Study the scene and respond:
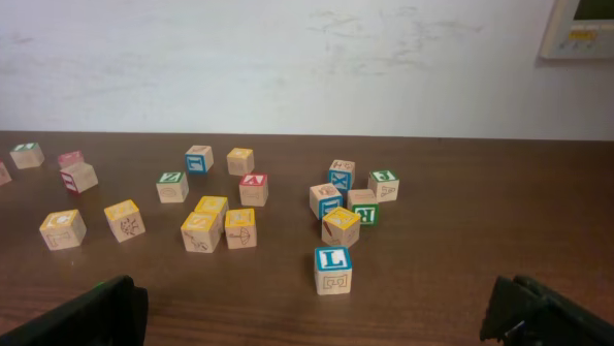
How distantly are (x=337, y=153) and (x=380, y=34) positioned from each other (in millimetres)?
205

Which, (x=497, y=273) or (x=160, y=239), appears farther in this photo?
(x=160, y=239)

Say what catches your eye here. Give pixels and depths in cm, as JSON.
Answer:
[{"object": "scuffed white wall", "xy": [283, 51], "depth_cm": 56.7}, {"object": "thermostat-like wall panel", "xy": [591, 19], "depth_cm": 49.8}]

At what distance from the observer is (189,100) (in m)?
0.62

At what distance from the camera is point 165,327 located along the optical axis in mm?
276

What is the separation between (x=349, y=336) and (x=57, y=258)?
0.31 m

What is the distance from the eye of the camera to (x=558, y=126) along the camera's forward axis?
1.968 feet

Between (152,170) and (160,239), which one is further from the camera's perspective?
(152,170)

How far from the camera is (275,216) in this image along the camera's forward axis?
412 millimetres

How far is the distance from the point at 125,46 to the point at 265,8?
25.7 cm

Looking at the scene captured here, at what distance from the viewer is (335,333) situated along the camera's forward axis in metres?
0.27

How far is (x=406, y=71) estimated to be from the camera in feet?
1.88

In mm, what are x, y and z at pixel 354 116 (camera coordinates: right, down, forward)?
(87, -104, 617)

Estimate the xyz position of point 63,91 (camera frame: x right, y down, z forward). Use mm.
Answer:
(-461, -154, 620)

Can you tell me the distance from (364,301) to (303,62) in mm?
414

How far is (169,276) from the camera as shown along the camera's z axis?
1.068 ft

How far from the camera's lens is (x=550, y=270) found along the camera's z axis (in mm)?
330

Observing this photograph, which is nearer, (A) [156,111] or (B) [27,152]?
(B) [27,152]
